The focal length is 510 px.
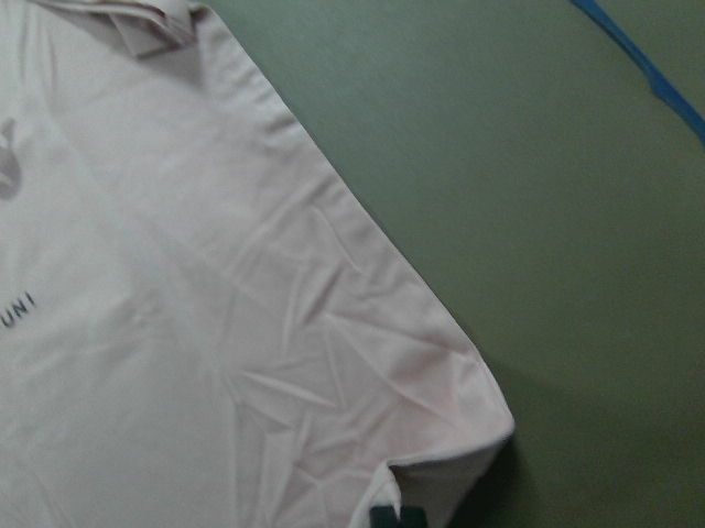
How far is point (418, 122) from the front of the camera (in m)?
0.27

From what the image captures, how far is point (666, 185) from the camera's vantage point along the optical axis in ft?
0.81

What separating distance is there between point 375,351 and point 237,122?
0.492ft

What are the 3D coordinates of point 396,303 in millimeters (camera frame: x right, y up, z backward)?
(22, -21, -261)

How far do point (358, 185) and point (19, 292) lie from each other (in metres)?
0.21

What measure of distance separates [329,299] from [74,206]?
0.537 ft

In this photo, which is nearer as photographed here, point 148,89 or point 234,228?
point 234,228

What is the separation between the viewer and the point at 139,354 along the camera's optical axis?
280 mm

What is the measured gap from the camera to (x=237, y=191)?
28.4cm

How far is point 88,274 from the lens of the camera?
29.2 centimetres

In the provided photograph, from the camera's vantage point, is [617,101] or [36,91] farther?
[36,91]

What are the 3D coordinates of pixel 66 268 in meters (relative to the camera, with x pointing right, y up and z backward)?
(-0.165, -0.004, -0.293)

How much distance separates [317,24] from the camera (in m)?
0.29

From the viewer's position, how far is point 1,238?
11.98 inches

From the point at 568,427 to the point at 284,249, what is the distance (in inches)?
6.56

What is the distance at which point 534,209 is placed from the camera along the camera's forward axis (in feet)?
0.84

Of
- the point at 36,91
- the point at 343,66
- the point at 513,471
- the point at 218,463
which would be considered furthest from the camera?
the point at 36,91

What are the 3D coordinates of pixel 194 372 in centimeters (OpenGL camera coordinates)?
(-8.6, -5.9, -27.3)

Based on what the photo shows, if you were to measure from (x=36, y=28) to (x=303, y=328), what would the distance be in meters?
0.26

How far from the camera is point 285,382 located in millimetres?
264

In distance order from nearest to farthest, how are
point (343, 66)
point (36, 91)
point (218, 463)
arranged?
point (218, 463)
point (343, 66)
point (36, 91)

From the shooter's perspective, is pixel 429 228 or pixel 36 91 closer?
pixel 429 228

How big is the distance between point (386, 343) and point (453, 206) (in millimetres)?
79
